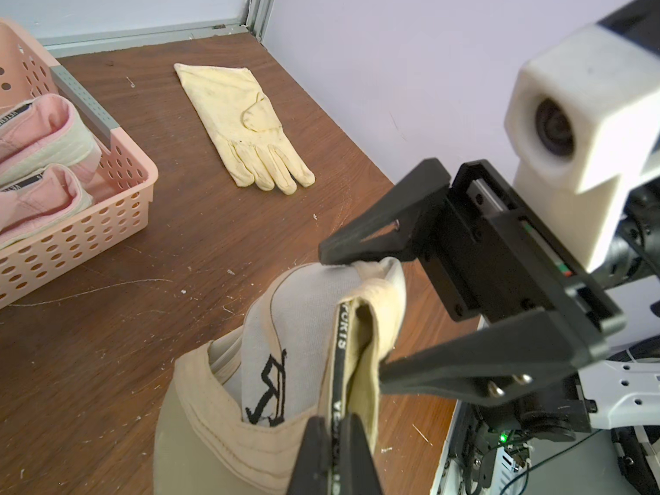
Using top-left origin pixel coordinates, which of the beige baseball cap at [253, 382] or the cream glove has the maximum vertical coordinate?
the beige baseball cap
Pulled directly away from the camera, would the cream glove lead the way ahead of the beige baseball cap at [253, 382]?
yes
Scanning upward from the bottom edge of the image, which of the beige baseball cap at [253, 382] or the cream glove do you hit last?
the cream glove
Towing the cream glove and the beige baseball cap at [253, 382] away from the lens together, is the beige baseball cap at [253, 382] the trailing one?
yes
